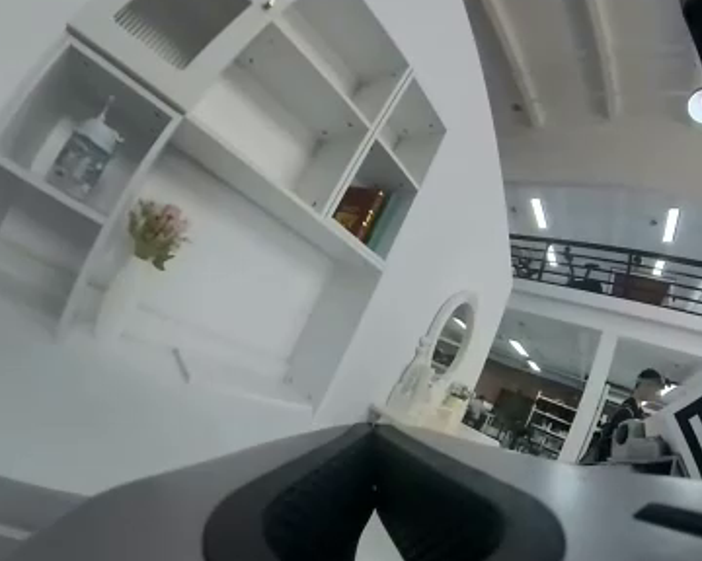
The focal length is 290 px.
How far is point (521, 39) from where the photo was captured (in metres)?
3.367

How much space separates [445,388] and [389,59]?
70.07 inches

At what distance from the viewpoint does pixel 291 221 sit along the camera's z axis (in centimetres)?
84.5

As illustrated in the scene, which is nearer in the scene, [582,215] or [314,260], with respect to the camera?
[314,260]

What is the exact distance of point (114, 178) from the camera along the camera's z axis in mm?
575

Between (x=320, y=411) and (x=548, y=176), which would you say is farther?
(x=548, y=176)

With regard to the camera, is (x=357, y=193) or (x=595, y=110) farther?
(x=595, y=110)

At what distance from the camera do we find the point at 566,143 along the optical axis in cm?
412.9

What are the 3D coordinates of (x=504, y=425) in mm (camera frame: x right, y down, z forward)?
(3302, 3179, 5526)

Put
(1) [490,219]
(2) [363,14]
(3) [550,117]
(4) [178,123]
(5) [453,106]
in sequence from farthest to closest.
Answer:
(3) [550,117] > (1) [490,219] > (5) [453,106] > (2) [363,14] > (4) [178,123]

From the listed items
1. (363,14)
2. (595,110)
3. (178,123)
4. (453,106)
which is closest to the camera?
(178,123)

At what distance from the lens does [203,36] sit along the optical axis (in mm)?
456

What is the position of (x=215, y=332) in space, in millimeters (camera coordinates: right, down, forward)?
(-398, 150, 820)

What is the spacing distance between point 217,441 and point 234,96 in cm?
83.4

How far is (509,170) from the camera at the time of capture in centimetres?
467.6

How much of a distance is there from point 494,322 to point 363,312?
1.761 m

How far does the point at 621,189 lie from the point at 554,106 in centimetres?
187.5

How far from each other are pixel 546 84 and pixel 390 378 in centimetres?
542.5

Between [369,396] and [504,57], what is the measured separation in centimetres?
524.2

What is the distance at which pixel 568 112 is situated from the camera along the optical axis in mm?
4003

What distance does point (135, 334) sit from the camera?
66.9 centimetres

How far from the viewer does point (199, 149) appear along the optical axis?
24.05 inches

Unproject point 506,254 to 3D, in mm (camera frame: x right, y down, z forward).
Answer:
(1208, -210, 2118)
